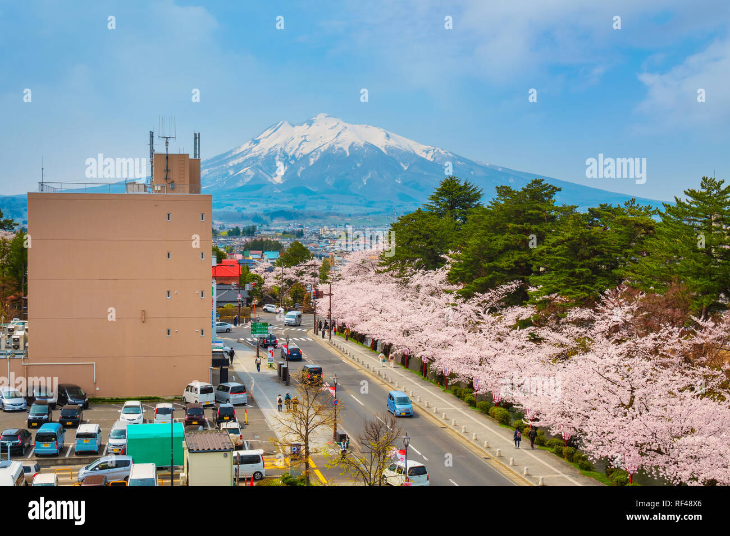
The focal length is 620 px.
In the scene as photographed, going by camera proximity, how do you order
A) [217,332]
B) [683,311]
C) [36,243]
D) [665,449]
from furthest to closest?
[217,332]
[36,243]
[683,311]
[665,449]

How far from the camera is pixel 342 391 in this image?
46.0 metres

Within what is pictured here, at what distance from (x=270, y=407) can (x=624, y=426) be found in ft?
76.2

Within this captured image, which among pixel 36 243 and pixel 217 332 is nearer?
pixel 36 243

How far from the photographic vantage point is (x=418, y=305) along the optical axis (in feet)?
193

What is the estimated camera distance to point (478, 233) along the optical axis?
182ft

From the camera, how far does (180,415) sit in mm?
38375

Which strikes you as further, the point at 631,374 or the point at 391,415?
the point at 391,415

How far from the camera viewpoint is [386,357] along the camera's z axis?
6272 centimetres

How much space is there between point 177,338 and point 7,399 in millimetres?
10769

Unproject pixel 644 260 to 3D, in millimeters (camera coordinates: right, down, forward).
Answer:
(18114, -491, 40188)

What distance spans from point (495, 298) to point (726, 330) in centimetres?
2012

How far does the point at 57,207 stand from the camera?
41.7 meters

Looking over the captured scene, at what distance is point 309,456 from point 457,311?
75.4 ft

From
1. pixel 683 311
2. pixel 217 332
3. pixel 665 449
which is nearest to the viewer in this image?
pixel 665 449

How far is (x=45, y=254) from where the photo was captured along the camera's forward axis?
137 ft

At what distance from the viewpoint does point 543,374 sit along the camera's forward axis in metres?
35.1

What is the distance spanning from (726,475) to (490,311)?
98.6 ft

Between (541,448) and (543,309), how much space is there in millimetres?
12059

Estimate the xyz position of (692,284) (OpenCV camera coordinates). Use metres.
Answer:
(17.89, 0.91, 33.97)

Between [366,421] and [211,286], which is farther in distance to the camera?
[211,286]

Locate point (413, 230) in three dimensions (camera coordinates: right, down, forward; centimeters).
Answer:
(518, -403, 6700)

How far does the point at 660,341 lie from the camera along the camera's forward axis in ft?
99.5
